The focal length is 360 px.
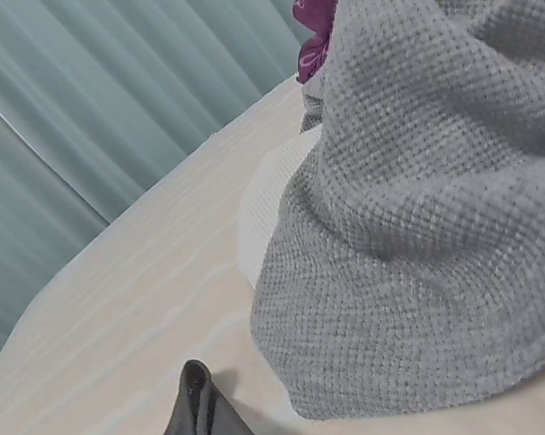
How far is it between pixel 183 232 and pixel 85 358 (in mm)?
179

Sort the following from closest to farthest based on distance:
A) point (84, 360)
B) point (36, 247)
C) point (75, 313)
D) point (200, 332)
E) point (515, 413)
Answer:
point (515, 413) → point (200, 332) → point (84, 360) → point (75, 313) → point (36, 247)

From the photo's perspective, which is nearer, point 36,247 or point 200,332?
point 200,332

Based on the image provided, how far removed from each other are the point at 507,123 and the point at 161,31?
1.323m

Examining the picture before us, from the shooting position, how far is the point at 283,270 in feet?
0.505

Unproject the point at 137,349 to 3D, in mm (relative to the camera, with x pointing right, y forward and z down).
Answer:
(-108, 263, 102)

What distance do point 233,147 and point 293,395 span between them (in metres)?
0.523

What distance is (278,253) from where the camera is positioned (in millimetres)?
159

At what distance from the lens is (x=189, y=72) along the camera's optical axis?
4.058 feet

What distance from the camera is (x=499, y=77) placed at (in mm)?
92

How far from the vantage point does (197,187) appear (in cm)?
56.4

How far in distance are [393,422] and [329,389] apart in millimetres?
26

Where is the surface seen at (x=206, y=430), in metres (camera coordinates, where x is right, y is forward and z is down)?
(-0.029, 0.139, 0.092)

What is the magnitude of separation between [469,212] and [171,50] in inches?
52.04

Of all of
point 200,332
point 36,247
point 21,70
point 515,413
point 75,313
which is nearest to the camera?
point 515,413

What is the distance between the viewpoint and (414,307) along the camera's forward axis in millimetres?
103

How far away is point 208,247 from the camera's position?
1.081ft

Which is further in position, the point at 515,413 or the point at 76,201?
the point at 76,201

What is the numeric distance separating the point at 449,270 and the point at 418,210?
0.79 inches

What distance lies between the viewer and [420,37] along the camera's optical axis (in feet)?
0.326

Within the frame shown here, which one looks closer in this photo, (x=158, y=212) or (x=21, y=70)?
(x=158, y=212)

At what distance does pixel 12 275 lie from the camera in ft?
4.760

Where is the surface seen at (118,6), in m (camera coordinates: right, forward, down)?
(-0.523, 1.122, -0.739)
